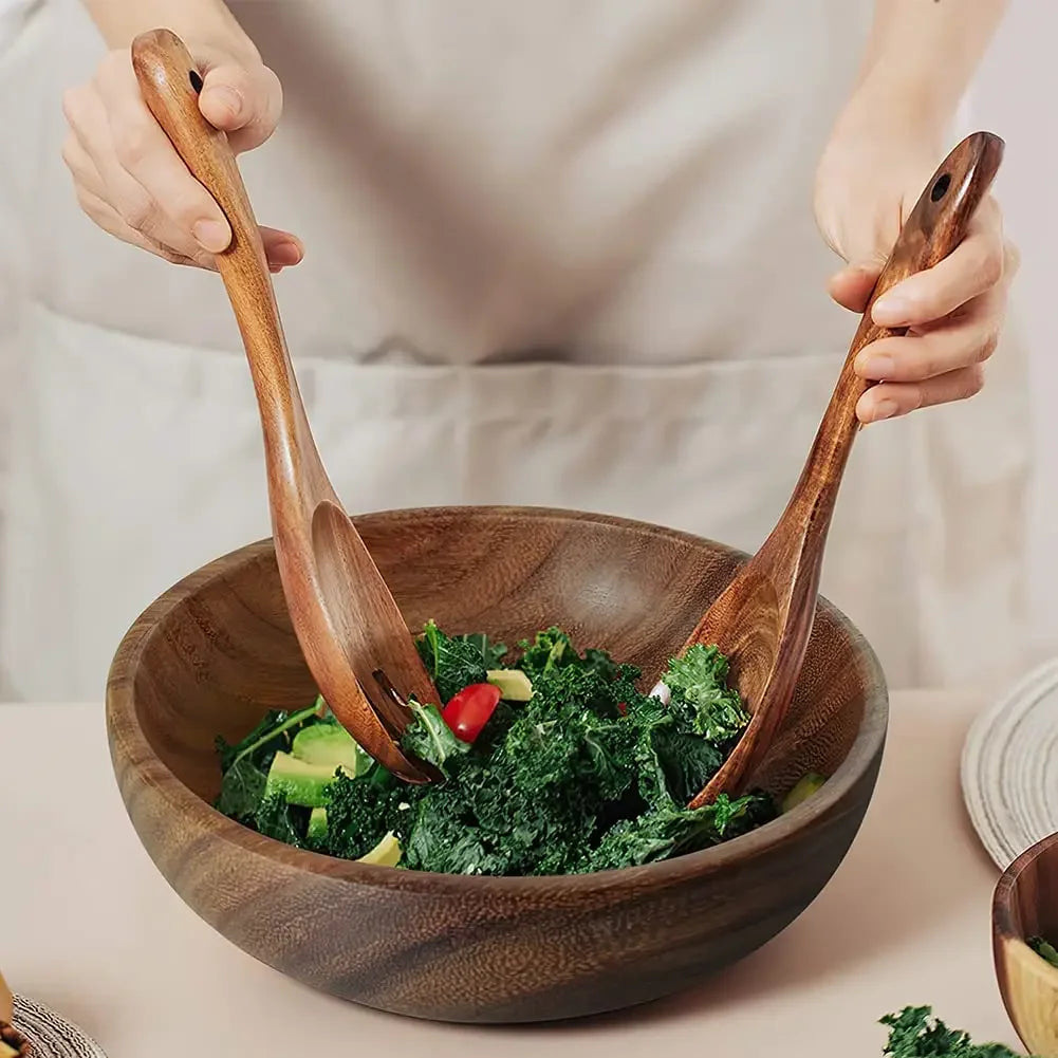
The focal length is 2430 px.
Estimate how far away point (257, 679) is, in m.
0.956
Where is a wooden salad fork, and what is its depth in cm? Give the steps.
Pixel: (296, 474)
Opposite edges: (159, 30), (402, 776)
Apparent size = √((402 − 159)² + (776 − 30)²) = 785 px
Real size ≈ 28.5 cm
Distance from the camera = focal length × real size / apparent size = 2430 × 28.5 / 785 = 88.2 cm
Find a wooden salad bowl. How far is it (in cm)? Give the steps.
Pixel: (461, 915)
Opposite edges: (112, 752), (869, 799)
Apparent size = √((869 − 112)² + (799 − 752)²) = 758 px
Real size ≈ 24.7 cm
Distance from the camera = focal length × real size / apparent size = 2430 × 24.7 / 758 = 79.2 cm
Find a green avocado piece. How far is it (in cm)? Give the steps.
Pixel: (330, 748)
Opposite edges: (294, 737), (371, 762)
Apparent size = √((371 − 294)² + (762 − 737)²) = 81 px
Real size ≈ 3.0 cm
Distance from the camera = focal length × real size / apparent size = 2430 × 3.0 / 81 = 90.0 cm
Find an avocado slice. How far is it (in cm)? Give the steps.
Pixel: (299, 781)
Opposite edges: (267, 775), (329, 785)
Apparent size = √((329 − 267)² + (785 − 775)²) = 63 px
Real size ≈ 2.3 cm
Distance from the camera = focal length × real size / apparent size = 2430 × 2.3 / 63 = 88.7 cm
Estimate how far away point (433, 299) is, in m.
1.128
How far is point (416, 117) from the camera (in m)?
1.097
